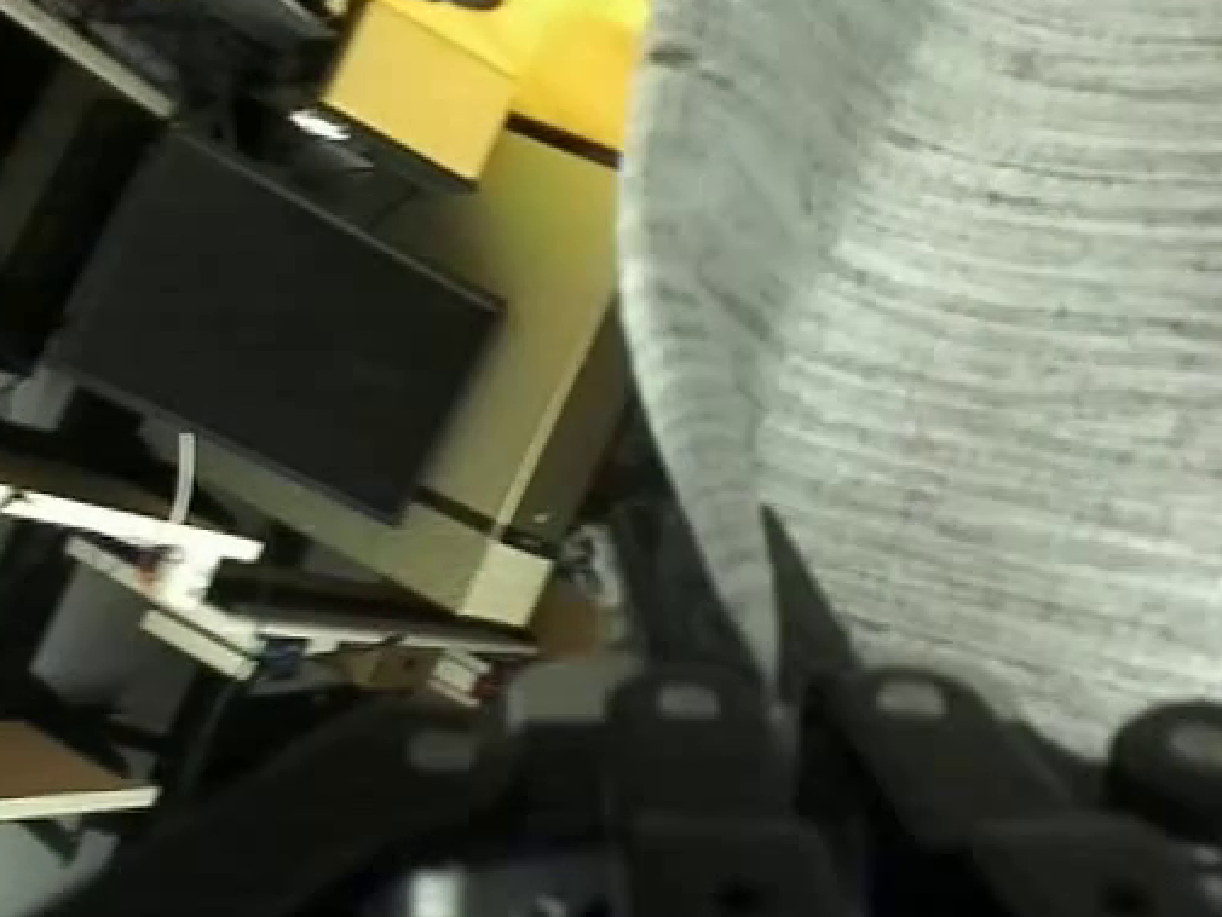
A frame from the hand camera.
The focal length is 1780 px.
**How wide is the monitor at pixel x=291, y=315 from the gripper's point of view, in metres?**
0.344 m.

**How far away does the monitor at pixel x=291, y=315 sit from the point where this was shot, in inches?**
95.4 in.

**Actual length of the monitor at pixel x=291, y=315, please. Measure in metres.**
0.566 m.

